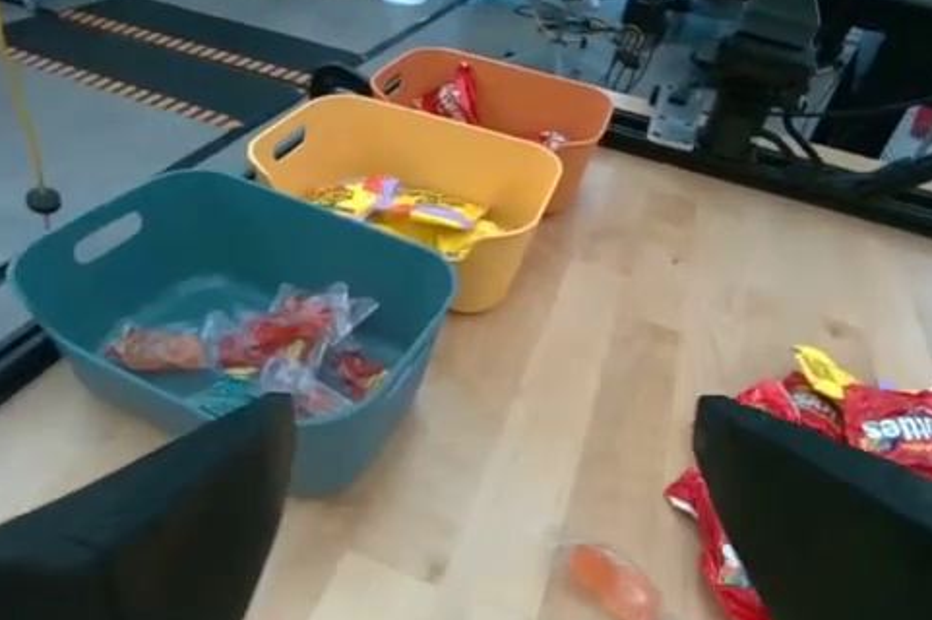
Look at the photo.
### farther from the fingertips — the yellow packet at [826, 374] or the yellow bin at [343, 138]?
yellow bin

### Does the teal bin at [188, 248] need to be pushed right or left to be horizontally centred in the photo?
right

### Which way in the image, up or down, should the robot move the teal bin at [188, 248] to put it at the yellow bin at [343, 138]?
up

